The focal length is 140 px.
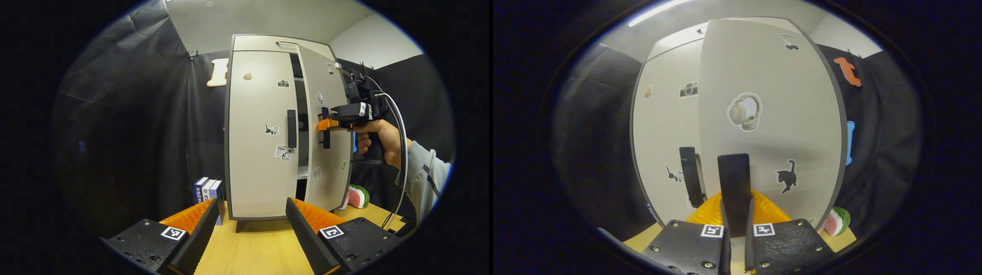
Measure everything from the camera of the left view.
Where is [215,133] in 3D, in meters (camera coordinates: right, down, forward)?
(-0.202, -0.031, 0.955)

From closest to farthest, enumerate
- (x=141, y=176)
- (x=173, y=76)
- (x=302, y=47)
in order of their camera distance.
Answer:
(x=302, y=47)
(x=141, y=176)
(x=173, y=76)

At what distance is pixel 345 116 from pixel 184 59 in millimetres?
1150

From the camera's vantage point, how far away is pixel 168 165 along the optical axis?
75.5cm

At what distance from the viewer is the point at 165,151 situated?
2.423 feet

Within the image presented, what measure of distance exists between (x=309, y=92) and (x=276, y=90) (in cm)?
14.3

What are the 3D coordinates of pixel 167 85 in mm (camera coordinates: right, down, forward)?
(-496, -378, 714)

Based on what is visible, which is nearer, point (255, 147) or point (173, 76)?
point (255, 147)

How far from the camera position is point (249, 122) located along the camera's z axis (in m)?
0.473

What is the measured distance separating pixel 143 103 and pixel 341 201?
108.5cm

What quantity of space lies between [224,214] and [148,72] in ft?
3.158

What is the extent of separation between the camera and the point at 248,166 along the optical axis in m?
0.470

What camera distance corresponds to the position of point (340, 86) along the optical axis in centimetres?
42.4

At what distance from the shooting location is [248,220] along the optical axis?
0.461m

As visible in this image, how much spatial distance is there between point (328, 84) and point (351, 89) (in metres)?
0.177

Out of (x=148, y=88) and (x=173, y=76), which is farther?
(x=173, y=76)

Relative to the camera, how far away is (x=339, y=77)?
429 millimetres

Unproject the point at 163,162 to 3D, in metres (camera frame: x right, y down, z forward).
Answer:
(-0.494, 0.163, 0.709)

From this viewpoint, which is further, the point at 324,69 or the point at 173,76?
the point at 173,76

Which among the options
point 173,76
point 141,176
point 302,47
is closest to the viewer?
point 302,47

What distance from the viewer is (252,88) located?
47.8cm

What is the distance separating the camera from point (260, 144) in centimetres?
46.9

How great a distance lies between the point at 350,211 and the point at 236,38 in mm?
1223
